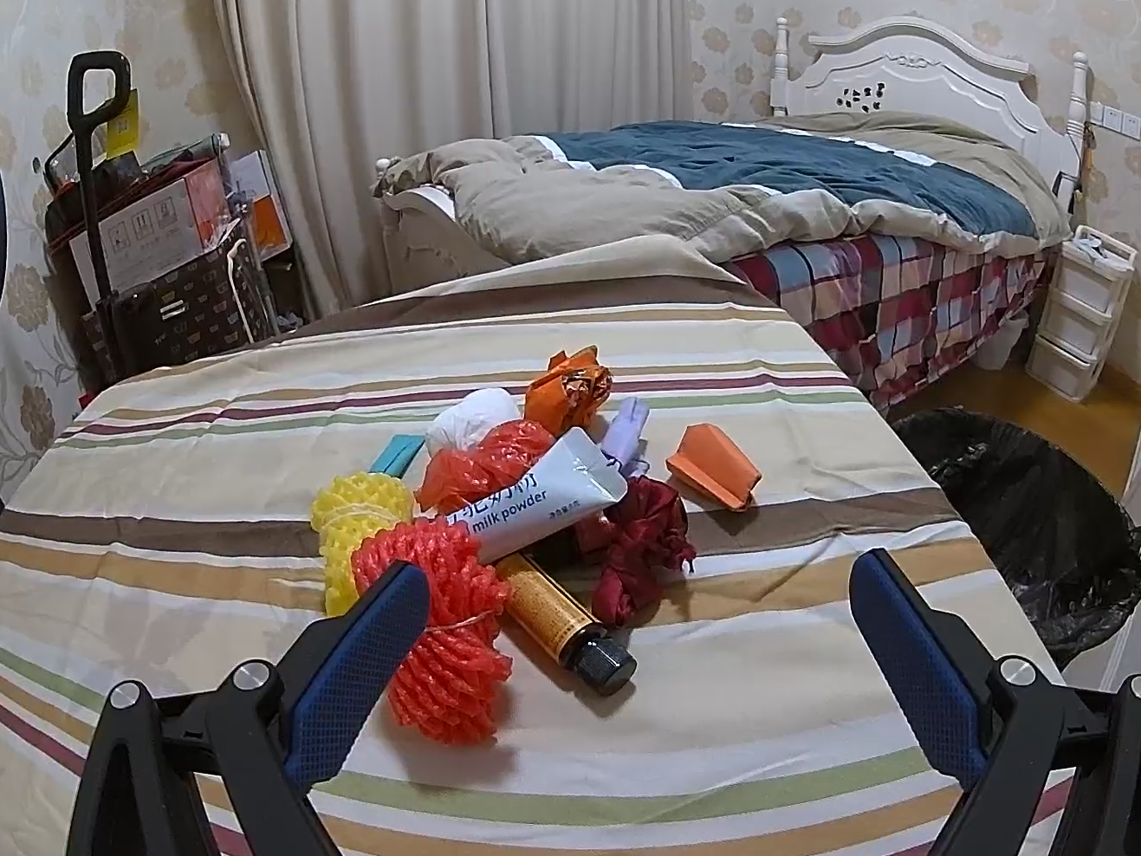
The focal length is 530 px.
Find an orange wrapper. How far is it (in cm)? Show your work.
Position in the image: (570, 386)
Opposite edges: (544, 372), (598, 408)
Size in pixels = sqrt((598 - 544)^2 + (408 - 372)^2) = 65 px
Actual size ≈ 3.8 cm
Distance from the camera = focal length * actual size / size in pixels = 530 * 3.8 / 65 = 31.0 cm
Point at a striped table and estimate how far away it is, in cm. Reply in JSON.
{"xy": [717, 742], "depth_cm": 16.5}
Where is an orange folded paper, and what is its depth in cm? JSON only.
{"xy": [713, 477], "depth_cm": 26.9}
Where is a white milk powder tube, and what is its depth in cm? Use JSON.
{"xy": [535, 508], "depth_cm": 20.7}
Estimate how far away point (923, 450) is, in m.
0.446
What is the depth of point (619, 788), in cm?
15.0
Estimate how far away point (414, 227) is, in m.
1.350
